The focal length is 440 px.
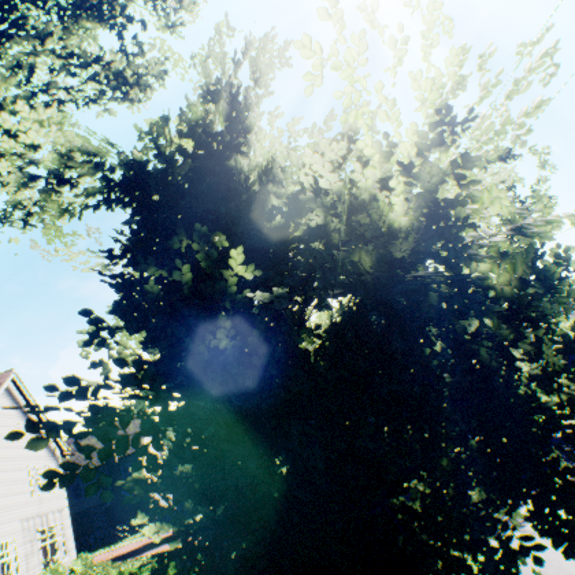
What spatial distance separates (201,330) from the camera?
2.95m

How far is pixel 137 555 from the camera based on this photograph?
27724mm

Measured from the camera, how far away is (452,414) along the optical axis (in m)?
2.30

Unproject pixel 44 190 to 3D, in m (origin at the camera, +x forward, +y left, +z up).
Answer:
(3.63, 2.11, 0.84)

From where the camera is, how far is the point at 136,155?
345 cm

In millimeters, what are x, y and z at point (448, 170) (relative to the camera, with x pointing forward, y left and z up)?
(2412, -862, 639)

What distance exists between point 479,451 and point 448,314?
0.79m

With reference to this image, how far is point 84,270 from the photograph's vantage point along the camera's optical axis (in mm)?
4193

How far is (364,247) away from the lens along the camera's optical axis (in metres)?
2.59

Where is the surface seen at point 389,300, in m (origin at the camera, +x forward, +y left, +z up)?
(2.60, -0.59, -0.07)

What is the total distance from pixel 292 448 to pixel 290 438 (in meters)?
0.05

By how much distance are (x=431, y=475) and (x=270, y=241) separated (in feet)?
6.67

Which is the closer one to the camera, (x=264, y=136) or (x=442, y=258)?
(x=442, y=258)

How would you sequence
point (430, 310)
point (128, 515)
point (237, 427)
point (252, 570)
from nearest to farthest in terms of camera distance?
point (252, 570) → point (430, 310) → point (237, 427) → point (128, 515)

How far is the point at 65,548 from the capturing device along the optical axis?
24.9 meters

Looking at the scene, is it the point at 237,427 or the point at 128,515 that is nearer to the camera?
the point at 237,427

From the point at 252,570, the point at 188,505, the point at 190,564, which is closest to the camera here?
the point at 252,570

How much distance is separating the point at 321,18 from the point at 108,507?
49.8 m

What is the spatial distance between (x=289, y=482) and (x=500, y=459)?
1114 millimetres

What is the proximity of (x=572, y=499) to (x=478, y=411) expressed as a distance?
0.64 meters

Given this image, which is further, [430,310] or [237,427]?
[237,427]

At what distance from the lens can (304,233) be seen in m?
3.65

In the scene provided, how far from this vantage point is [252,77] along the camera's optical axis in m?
4.12
